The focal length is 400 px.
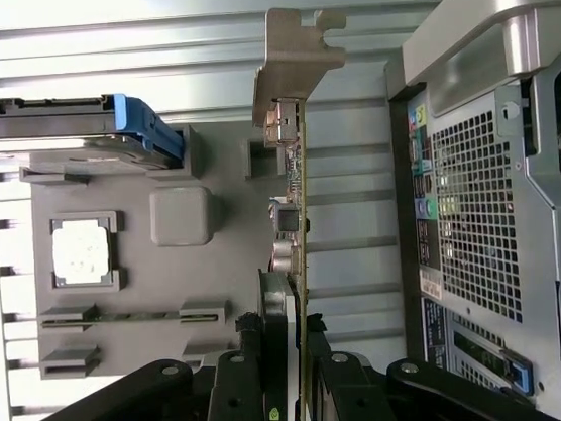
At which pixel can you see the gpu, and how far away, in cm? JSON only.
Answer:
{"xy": [295, 212], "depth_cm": 14.5}

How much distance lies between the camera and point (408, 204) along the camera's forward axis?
324 mm

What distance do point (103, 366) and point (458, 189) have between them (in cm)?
30.7

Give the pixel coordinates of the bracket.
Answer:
(295, 61)

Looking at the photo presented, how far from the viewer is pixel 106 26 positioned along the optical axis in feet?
1.086

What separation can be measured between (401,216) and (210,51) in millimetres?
210

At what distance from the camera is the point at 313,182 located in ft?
1.114

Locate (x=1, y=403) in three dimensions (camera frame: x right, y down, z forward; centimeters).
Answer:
(-24.0, 16.6, 33.2)

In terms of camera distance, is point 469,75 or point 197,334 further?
point 197,334

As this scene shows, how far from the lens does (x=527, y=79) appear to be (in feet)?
0.622

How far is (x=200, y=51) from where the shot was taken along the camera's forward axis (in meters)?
0.334

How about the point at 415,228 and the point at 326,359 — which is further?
the point at 415,228

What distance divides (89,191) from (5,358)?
0.538 feet

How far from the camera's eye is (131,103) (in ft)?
0.565

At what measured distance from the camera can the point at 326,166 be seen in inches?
13.37

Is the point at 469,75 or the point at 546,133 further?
the point at 469,75

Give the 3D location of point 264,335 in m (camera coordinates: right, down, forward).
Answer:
(-0.005, 0.042, 0.132)

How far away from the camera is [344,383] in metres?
0.095

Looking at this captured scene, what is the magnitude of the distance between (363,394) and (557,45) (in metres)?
0.177
